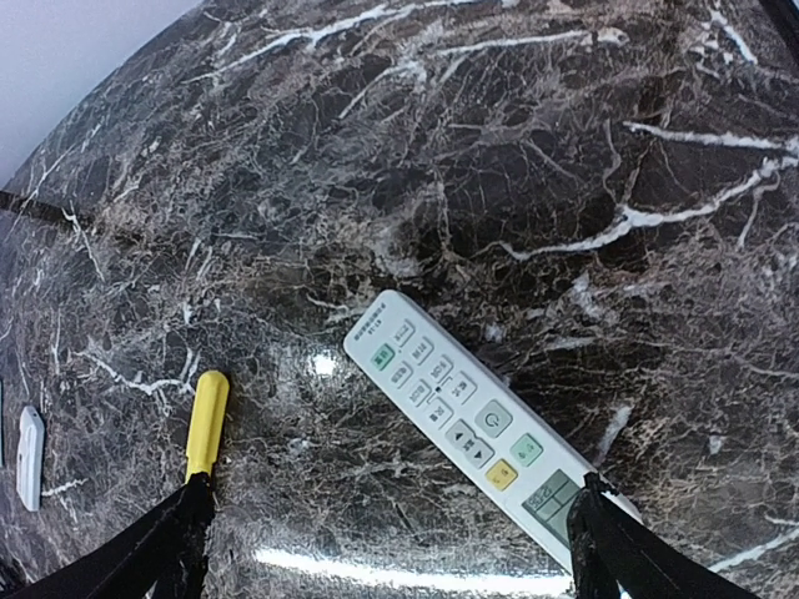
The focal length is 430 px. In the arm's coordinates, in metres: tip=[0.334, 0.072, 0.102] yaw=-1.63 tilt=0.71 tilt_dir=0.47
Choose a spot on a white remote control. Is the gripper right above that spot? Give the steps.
White remote control: at (522, 464)
Going straight down, the gripper lands at: (463, 458)
Error right in the picture ≈ 0.023 m
Error up in the picture ≈ -0.003 m
Picture right, in the arm's axes = (cos(yaw), sin(yaw)) = (cos(-1.63), sin(-1.63)) = (-0.059, -0.998)
Picture up, in the arm's axes = (-sin(yaw), cos(yaw)) = (0.998, -0.059)
Move = error right × picture right + error up × picture up = 0.023 × (-0.059, -0.998) + (-0.003) × (0.998, -0.059) = (-0.004, -0.023) m
Target = tip + move = (0.334, 0.072) + (-0.004, -0.023) = (0.330, 0.049) m
Distance to move = √((-0.004)² + (-0.023)²) = 0.023 m
Lined up (within 0.02 m)? 0.023 ≥ 0.02, so no
